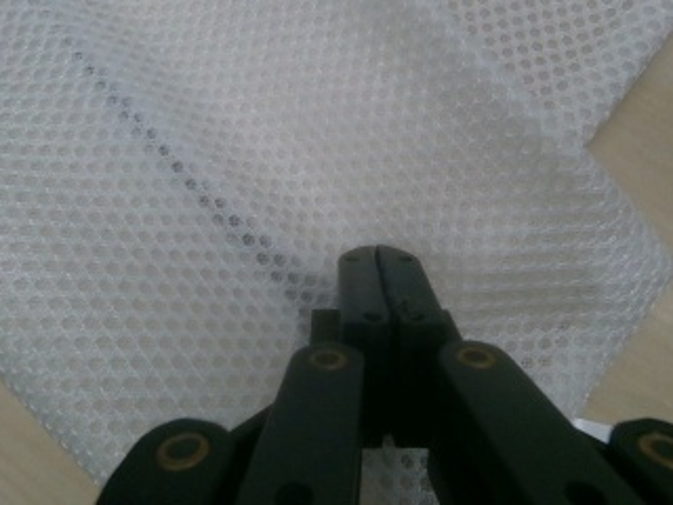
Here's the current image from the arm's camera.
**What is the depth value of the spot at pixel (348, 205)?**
0.112 m

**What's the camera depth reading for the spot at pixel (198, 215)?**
0.112 m

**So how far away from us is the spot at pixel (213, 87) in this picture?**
0.119 m

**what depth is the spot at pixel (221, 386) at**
0.098 m

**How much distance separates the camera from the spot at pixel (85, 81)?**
0.124 m

